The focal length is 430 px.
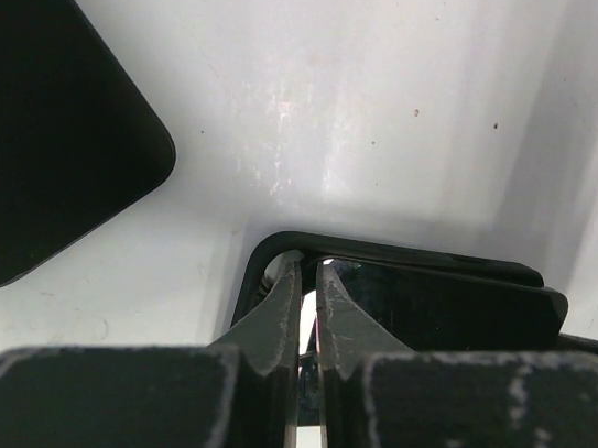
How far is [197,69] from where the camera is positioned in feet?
0.42

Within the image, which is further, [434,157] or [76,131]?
[434,157]

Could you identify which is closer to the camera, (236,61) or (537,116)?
(236,61)

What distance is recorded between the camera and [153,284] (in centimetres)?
14.5

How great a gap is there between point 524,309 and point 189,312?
15.3cm

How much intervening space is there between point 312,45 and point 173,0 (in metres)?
0.04

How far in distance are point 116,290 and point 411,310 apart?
11.3 cm

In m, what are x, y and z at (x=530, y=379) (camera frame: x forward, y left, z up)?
(0.033, -0.018, -0.012)

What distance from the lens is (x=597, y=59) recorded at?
0.593 ft

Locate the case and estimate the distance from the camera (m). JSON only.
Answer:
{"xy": [290, 241], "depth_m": 0.152}

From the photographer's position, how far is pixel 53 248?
0.405 feet

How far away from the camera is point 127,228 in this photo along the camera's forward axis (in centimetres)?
13.5

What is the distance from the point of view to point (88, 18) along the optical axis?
0.11 meters

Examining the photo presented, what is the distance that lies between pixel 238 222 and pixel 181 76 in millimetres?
50

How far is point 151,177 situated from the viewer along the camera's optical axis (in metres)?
0.13

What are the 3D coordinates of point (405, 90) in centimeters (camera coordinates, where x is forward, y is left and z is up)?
(15.3, -3.8, 4.8)

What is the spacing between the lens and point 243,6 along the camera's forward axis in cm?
12.5
